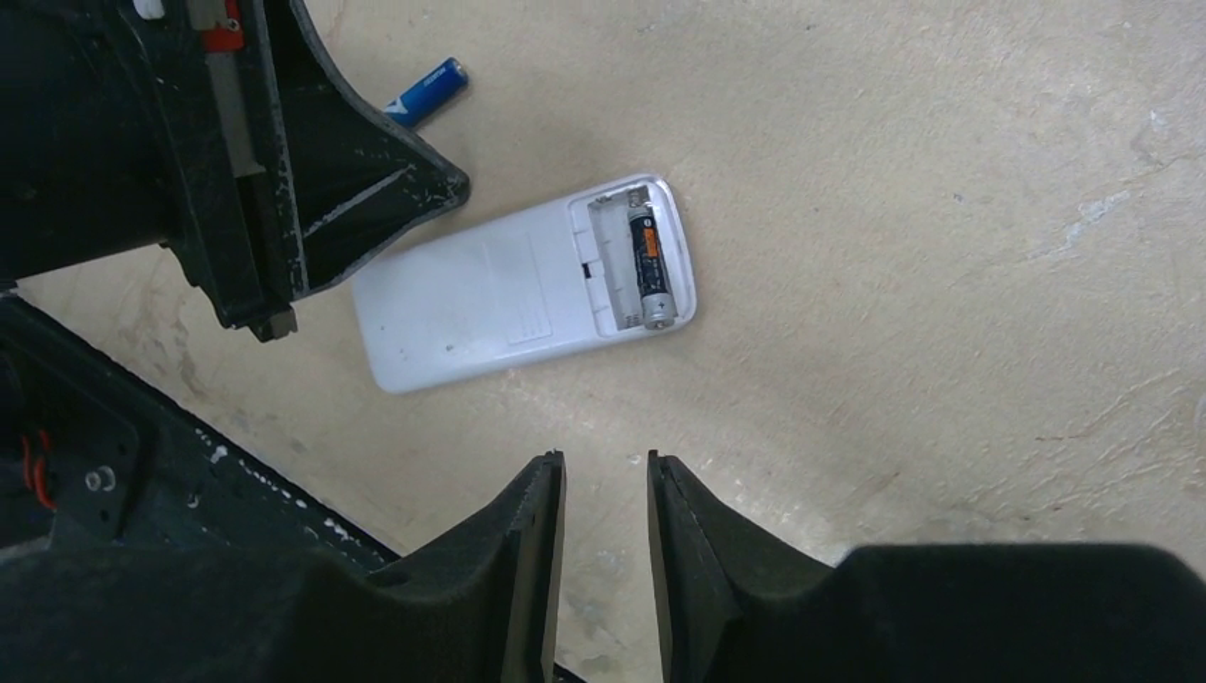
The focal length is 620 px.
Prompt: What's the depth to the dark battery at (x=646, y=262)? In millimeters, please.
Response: Approximately 203 millimeters.

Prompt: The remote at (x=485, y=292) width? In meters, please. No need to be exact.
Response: It measures about 0.05 meters.

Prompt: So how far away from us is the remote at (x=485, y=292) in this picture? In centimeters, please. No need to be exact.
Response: About 22 centimeters.

